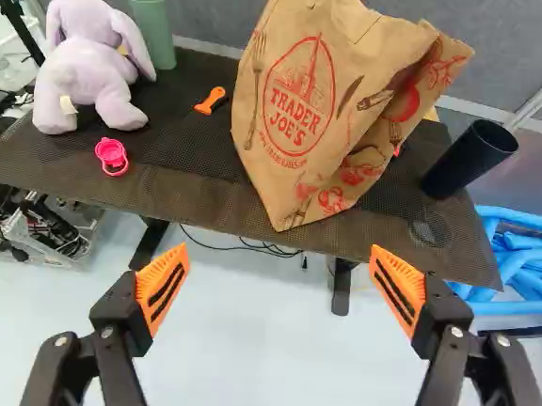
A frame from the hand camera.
Going by depth from the camera, is the point at (218, 19) the nearer one relative to the point at (483, 382)? -> no
how much farther is the point at (208, 137) compared to the dark table at (196, 191) -> roughly 8.5 cm
How much distance separates the camera from the purple plush toy at (87, 64)? -> roughly 45.0 cm
The point at (275, 329) vs the bag at (299, 111): is the first one nearer the camera? -> no
depth check: the point at (476, 373) beyond the point at (394, 143)? -> no
From this vantage point, how far off is the point at (86, 402)? -> roughly 73.7 cm
If you stretched a string from the bag at (299, 111) straight to the dark table at (196, 191), how long would it be? -> roughly 25.4 cm
